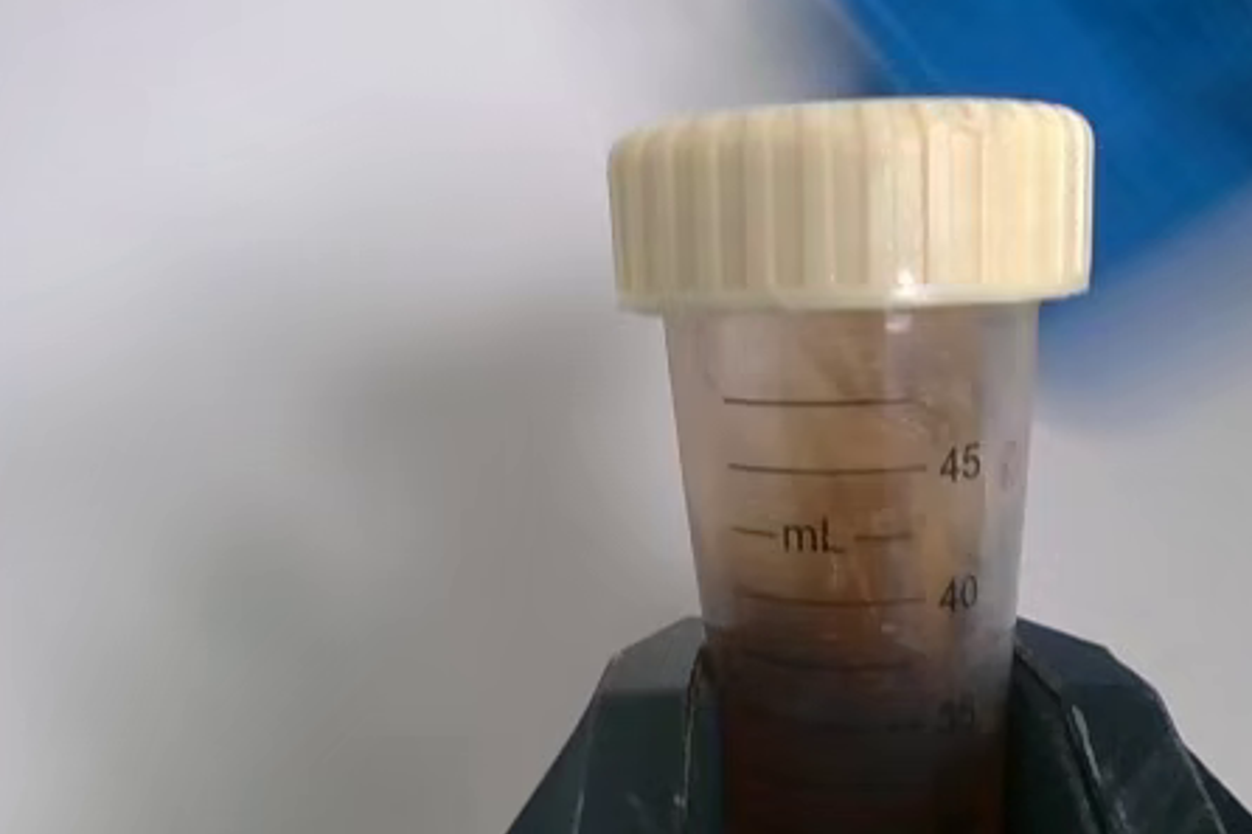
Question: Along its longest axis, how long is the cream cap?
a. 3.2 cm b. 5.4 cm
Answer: a.

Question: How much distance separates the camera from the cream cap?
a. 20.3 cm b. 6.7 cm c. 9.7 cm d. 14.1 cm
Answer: b.

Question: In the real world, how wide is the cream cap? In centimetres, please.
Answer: 1.2 cm

